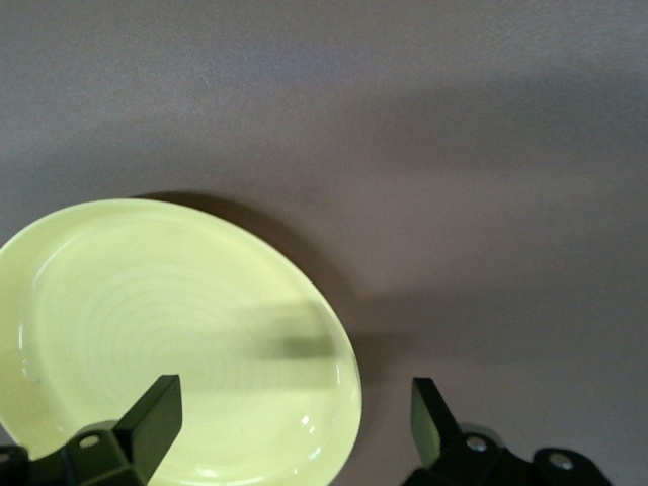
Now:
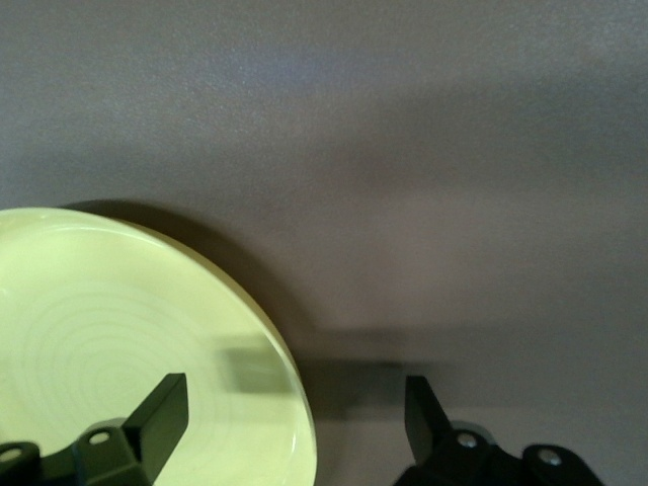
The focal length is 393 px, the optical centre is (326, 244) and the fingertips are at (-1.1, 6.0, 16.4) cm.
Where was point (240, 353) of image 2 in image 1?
[288, 323]
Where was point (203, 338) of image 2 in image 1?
[254, 310]
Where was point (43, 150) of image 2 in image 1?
[111, 149]
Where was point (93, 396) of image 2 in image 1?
[150, 370]
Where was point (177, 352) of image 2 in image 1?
[230, 325]
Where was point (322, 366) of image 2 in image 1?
[363, 330]
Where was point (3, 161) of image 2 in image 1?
[76, 160]
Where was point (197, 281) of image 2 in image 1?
[249, 258]
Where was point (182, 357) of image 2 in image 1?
[235, 329]
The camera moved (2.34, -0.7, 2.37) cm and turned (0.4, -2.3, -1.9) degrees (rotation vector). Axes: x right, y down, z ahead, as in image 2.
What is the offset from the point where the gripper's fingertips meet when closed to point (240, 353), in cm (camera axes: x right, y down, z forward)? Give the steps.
Match in image 1: (288, 323)
Lens distortion: small
Corrected for the turn = (288, 323) rotated by (-0.4, 2.3, 1.9) degrees = (301, 325)
Shift in x = 301 - 240 = 61 px
Pixels from centre = 301 - 326 = -25 px
Depth = (focal length * move right - pixels from centre * move ahead) / shift = (393 * 2.34 - (-25) * 2.37) / 61 = (919.62 - (-59.25)) / 61 = 978.87 / 61 = 16.0 cm
Right of the camera = (x - centre x) * depth / focal length = (240 - 326) * 16.0 / 393 = -3.5 cm
Down from the camera = (y - centre y) * depth / focal length = (353 - 244) * 16.0 / 393 = 4.4 cm
From the fingertips = (right, down, depth) - fingertips = (-3.5, 4.4, 16.0) - (-1.1, 6.0, 16.4) = (-2.4, -1.6, -0.4) cm
If I closed now, would that point be between the fingertips? maybe
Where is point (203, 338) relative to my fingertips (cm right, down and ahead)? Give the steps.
Match in image 1: (254, 310)
Lens distortion: small
Corrected for the turn = (254, 310) rotated by (-0.4, 2.3, 1.9) degrees = (268, 310)
Shift in x = 268 - 203 = 65 px
Pixels from centre = 268 - 326 = -58 px
Depth = (focal length * move right - pixels from centre * move ahead) / shift = (393 * 2.34 - (-58) * 2.37) / 65 = (919.62 - (-137.46)) / 65 = 1057.08 / 65 = 16.3 cm
Right of the camera = (x - centre x) * depth / focal length = (203 - 326) * 16.3 / 393 = -5.1 cm
Down from the camera = (y - centre y) * depth / focal length = (338 - 244) * 16.3 / 393 = 3.9 cm
From the fingertips = (right, down, depth) - fingertips = (-5.1, 3.9, 16.3) - (-1.1, 6.0, 16.4) = (-4.0, -2.1, -0.1) cm
If I closed now, would that point be between the fingertips? no
